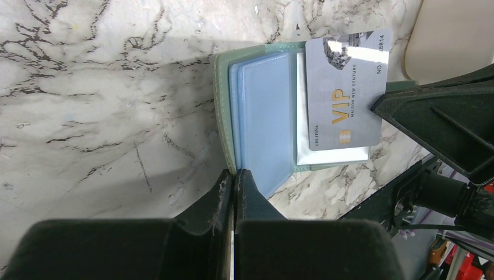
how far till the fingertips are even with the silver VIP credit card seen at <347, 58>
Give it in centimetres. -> The silver VIP credit card seen at <347, 58>: 6.7 cm.
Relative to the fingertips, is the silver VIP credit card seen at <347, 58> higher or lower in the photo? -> The silver VIP credit card seen at <347, 58> is higher in the photo.
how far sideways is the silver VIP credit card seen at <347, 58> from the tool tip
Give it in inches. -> From here, 2.9 in right.
